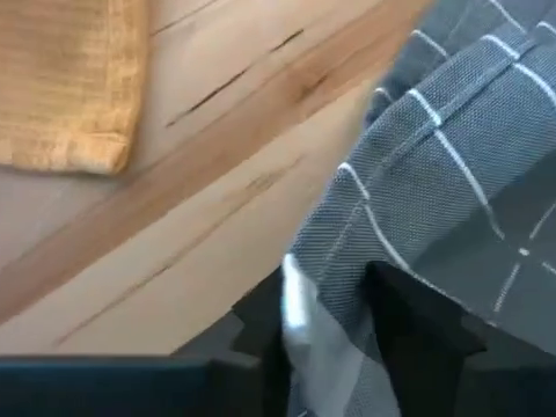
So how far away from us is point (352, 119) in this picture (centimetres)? Somewhere near 13.3 cm.
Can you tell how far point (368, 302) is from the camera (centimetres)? The depth is 10.5 cm.
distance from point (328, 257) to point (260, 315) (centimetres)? About 3.1 cm, straight-line.
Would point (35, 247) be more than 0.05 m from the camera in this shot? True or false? true
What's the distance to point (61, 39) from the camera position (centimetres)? It's 12.2 cm away.
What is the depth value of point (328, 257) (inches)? 3.8 in, roughly.
